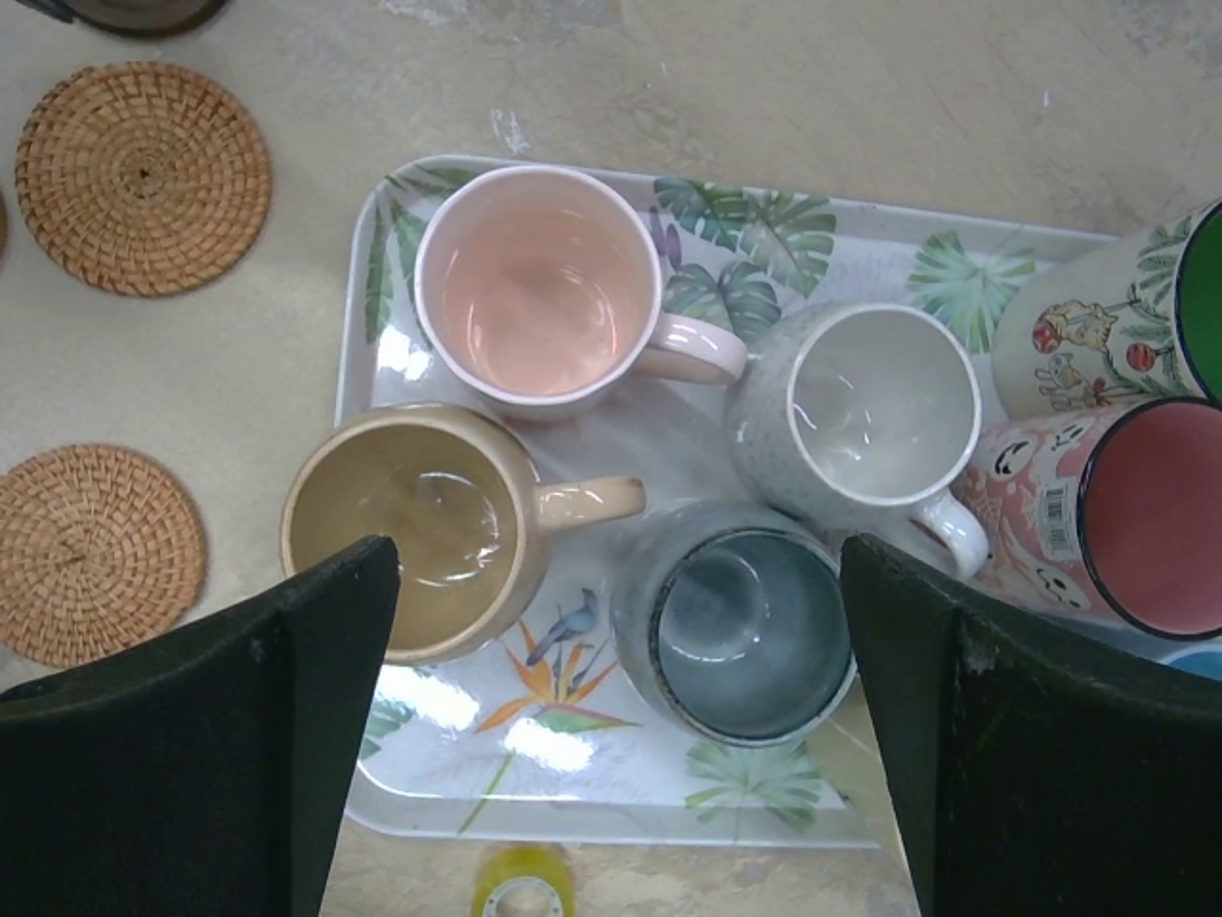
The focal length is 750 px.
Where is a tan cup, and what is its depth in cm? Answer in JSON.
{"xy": [430, 476], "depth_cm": 33.1}
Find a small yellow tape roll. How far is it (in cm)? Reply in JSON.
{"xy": [524, 868], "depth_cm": 34.1}
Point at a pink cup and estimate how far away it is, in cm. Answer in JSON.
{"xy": [1121, 514], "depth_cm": 33.0}
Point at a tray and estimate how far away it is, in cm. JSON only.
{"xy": [485, 746], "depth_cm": 34.7}
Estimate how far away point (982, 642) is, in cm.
9.2
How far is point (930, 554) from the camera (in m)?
0.33
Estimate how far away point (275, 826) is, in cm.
9.8
